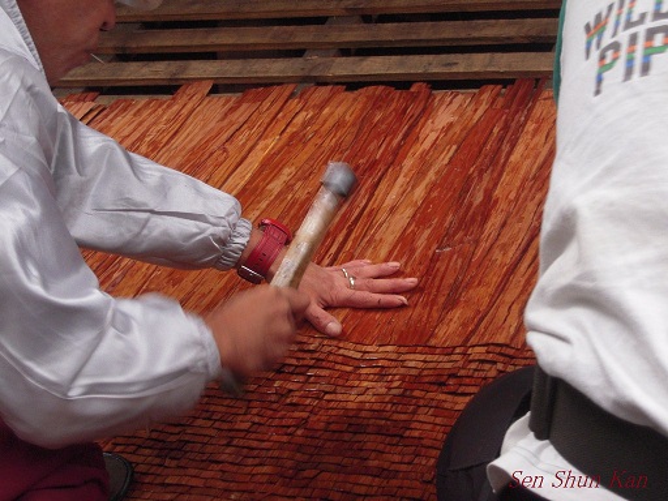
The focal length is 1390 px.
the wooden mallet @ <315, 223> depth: 1.8 meters
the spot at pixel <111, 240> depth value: 2.0 meters
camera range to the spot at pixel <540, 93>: 2.6 meters
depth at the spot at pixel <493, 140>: 2.5 meters
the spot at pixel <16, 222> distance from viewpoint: 1.6 meters
